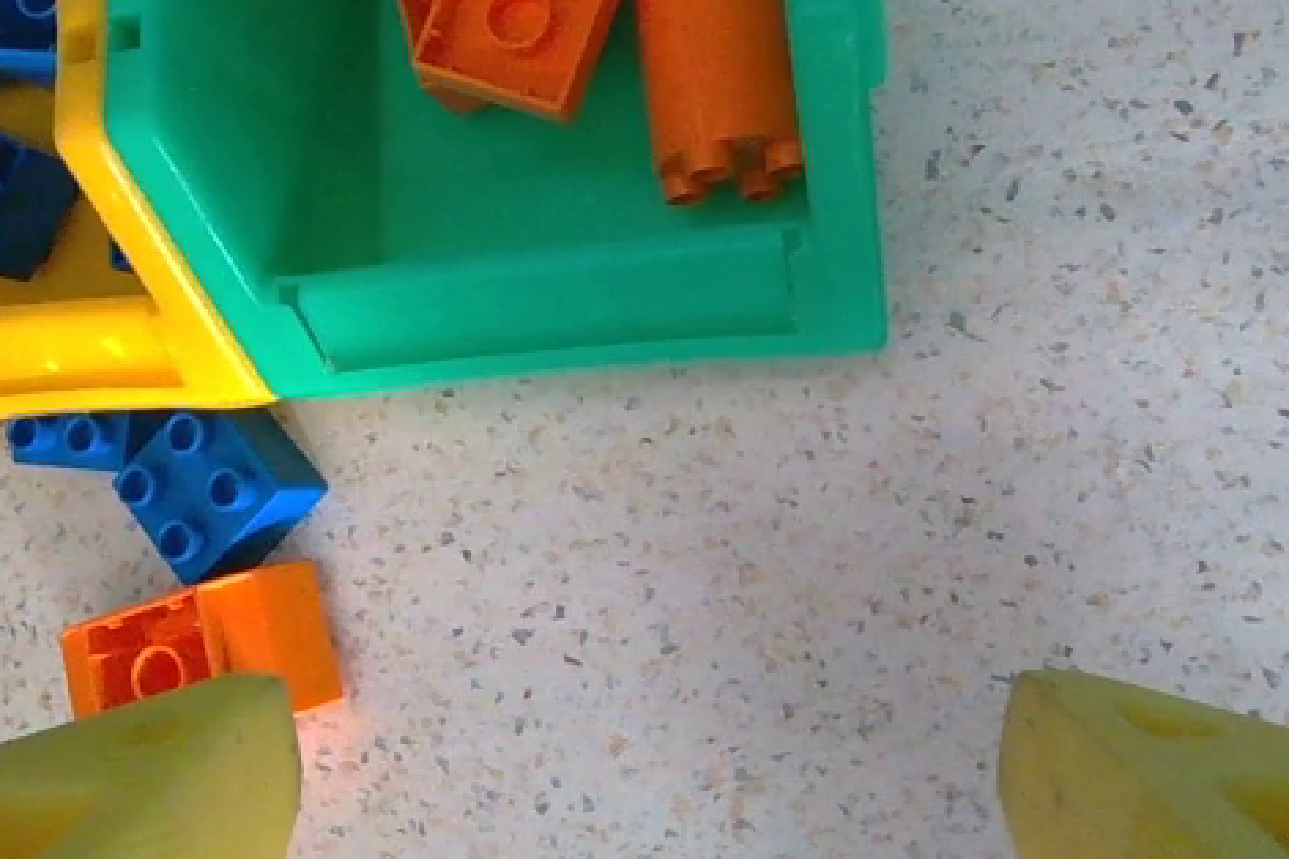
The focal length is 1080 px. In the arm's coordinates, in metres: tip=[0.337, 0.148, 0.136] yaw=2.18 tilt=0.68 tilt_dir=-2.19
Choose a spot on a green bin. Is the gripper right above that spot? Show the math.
Green bin: pixel (576, 307)
Spot straight below the gripper: (811, 609)
Error right in the image ≈ -0.035 m
Error up in the image ≈ 0.055 m
Image right, in the arm's axes = (cos(yaw), sin(yaw)) = (cos(2.18), sin(2.18)) = (-0.572, 0.820)
Image up, in the arm's axes = (-sin(yaw), cos(yaw)) = (-0.820, -0.572)
Move = error right × image right + error up × image up = -0.035 × (-0.572, 0.820) + 0.055 × (-0.820, -0.572) = (-0.025, -0.060) m
Target = tip + move = (0.337, 0.148) + (-0.025, -0.060) = (0.312, 0.088) m
Length of the move = √((-0.025)² + (-0.060)²) = 0.065 m
Lined up (within 0.02 m)? 0.065 ≥ 0.02, so no
